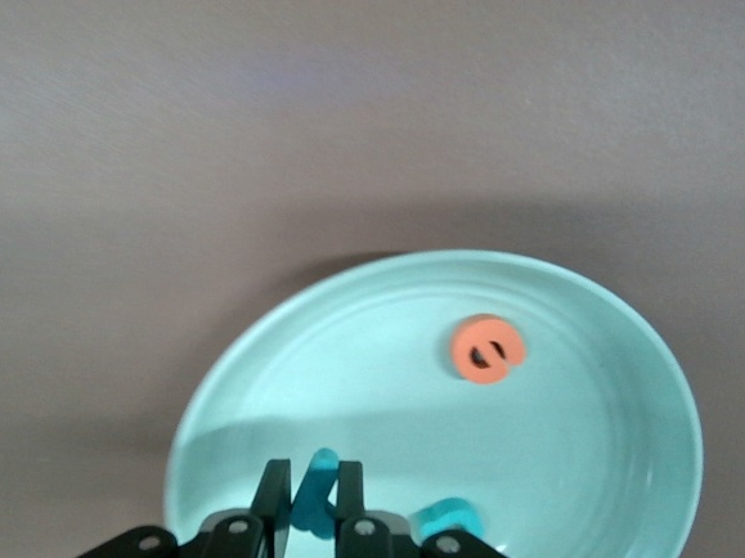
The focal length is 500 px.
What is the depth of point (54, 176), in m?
0.169
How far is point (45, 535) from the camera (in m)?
0.208
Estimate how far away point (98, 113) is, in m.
0.165
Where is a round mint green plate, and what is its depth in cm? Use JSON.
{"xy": [575, 457], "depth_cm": 20.3}
